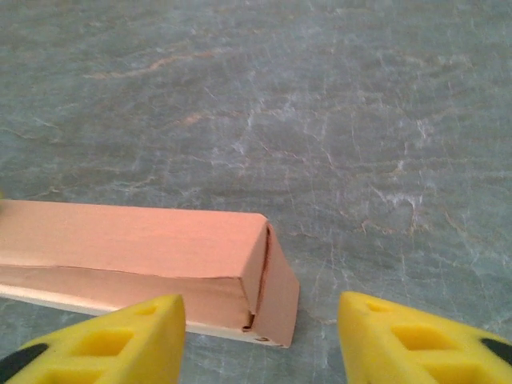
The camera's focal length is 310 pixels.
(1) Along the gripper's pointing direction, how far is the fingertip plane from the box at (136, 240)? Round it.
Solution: 3 cm
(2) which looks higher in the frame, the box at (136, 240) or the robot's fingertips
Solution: The box at (136, 240)
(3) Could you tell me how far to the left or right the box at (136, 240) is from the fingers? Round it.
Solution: Left: 5 cm
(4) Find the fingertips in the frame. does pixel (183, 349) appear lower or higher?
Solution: Lower
